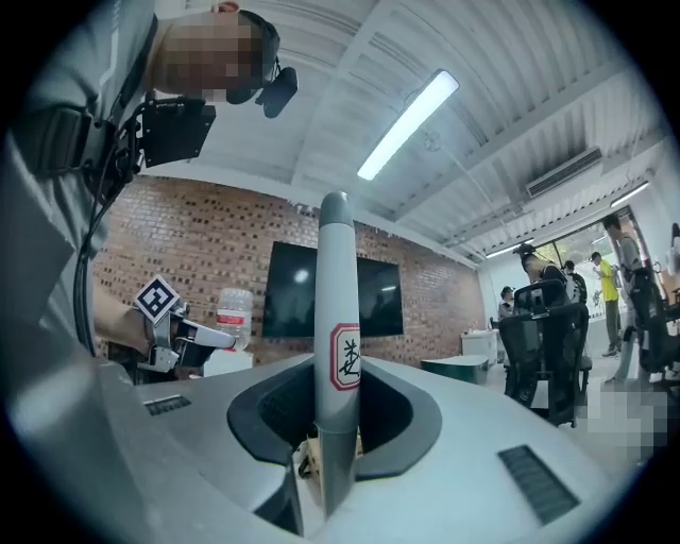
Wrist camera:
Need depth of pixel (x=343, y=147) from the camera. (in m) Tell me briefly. 1.7m from the camera.
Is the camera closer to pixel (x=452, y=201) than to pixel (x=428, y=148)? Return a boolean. false
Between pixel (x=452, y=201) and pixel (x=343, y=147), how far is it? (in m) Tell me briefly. ~2.1m
